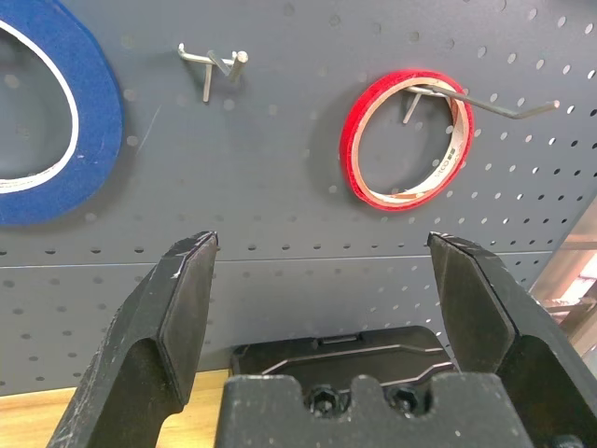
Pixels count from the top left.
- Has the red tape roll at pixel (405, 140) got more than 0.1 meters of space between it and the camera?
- Yes
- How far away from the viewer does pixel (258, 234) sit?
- About 0.252 meters
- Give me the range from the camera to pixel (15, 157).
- About 0.183 meters
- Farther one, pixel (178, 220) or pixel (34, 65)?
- Pixel (178, 220)
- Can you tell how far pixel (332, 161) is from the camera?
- About 0.236 meters
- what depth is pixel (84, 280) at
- About 0.236 meters
